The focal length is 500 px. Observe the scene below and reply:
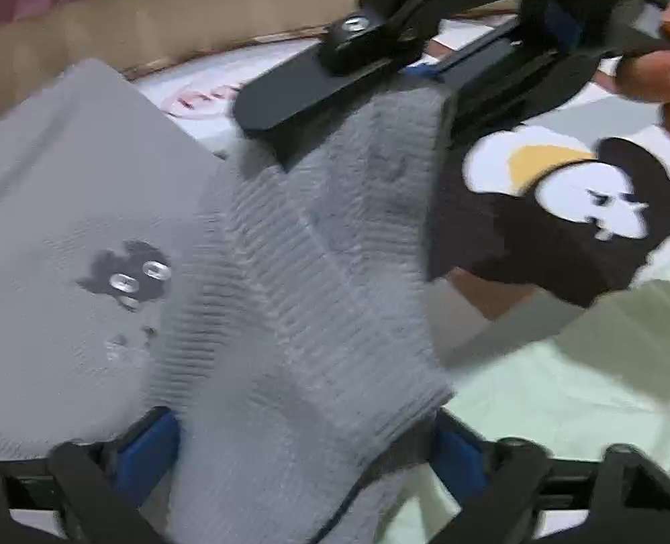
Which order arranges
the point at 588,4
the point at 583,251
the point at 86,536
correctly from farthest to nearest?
the point at 583,251 → the point at 588,4 → the point at 86,536

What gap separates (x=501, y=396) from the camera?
224mm

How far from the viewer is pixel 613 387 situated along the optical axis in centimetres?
22.5

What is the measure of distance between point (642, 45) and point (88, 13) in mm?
428

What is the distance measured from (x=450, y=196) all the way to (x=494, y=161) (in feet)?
0.22

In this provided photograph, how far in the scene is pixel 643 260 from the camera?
306 mm

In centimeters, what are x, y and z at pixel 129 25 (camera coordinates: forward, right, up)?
(40.1, -18.7, 23.5)

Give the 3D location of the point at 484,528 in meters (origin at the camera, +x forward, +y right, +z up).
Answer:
(0.068, 0.024, -0.039)

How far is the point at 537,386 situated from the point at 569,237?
13.4 centimetres

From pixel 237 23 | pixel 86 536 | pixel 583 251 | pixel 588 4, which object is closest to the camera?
pixel 86 536

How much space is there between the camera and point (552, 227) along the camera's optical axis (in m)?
0.32

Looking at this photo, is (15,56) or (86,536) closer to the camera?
(86,536)

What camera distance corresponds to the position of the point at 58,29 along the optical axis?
1.177ft

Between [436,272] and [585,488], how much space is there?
0.686 ft

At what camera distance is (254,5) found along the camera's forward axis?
467 millimetres

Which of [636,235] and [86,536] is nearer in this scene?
[86,536]

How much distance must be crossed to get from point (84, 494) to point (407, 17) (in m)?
0.12

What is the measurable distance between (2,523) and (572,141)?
0.47 meters

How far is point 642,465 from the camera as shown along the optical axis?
80 mm

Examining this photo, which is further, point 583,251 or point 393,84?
point 583,251

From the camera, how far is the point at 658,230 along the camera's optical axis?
0.33m

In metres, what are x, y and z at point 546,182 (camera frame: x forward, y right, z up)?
(0.359, 0.164, 0.070)

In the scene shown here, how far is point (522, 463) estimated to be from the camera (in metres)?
0.09
